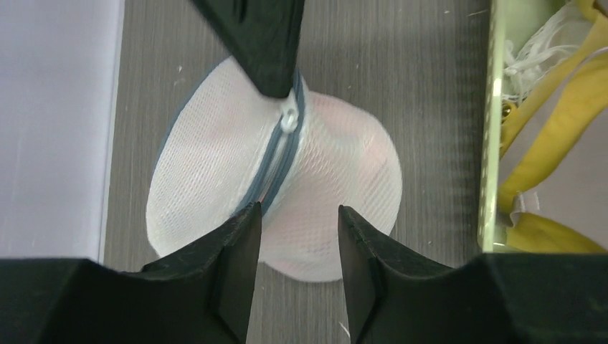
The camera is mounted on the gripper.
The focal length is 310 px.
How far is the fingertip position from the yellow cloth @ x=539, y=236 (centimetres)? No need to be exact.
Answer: 19
